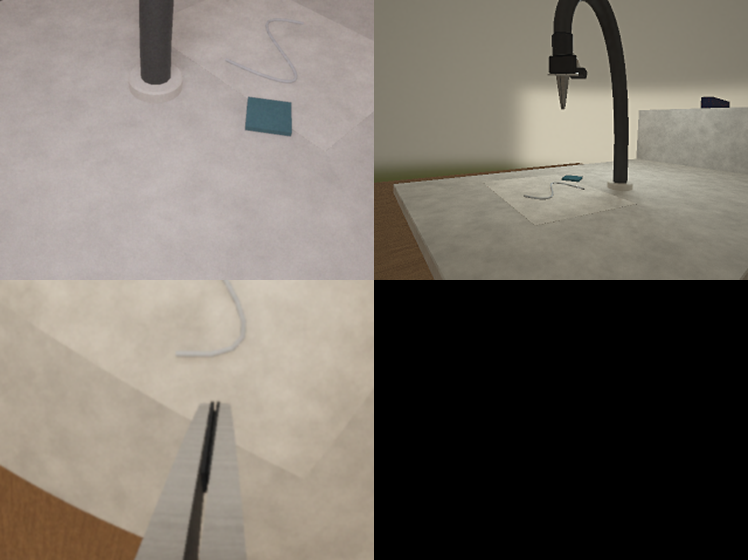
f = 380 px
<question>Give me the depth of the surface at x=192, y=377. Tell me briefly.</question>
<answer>The distance from the camera to the surface at x=192, y=377 is 394 mm.</answer>
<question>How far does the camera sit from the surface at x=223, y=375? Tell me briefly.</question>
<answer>In this image, the depth of the surface at x=223, y=375 is roughly 386 mm.</answer>
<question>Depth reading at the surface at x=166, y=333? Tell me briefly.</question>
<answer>Relative to the camera, the surface at x=166, y=333 sits at a depth of 378 mm.</answer>
